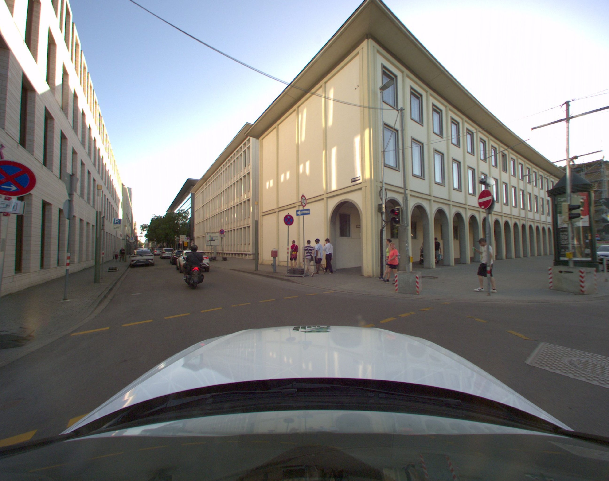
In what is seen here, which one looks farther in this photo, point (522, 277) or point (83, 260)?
point (83, 260)

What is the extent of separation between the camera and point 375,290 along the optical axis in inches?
302

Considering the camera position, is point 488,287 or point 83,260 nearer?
point 488,287

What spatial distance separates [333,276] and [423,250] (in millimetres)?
6570

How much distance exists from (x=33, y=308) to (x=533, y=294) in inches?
535

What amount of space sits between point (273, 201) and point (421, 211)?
34.9 ft

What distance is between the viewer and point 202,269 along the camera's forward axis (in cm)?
854

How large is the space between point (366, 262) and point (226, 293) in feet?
20.3

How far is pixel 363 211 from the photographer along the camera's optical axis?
10645 mm

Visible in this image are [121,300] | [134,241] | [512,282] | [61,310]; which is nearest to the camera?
[61,310]

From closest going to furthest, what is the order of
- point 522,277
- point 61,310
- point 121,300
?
point 61,310 → point 121,300 → point 522,277

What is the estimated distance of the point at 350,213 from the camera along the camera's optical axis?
1447 cm

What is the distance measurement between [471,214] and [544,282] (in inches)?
403

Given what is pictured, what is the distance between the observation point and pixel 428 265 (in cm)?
1356

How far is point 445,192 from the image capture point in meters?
14.9

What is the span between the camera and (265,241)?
62.9 ft

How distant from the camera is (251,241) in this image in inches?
1047

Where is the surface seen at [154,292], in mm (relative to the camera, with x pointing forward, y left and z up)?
(8423, 5725, -1927)

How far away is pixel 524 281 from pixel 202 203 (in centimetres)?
5174

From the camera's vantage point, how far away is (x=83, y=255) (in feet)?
54.9

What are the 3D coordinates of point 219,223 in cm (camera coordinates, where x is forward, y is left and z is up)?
(3832, 1501, 269)

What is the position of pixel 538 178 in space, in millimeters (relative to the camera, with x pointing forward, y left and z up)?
(28480, -28762, 7454)

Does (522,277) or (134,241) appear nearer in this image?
(522,277)
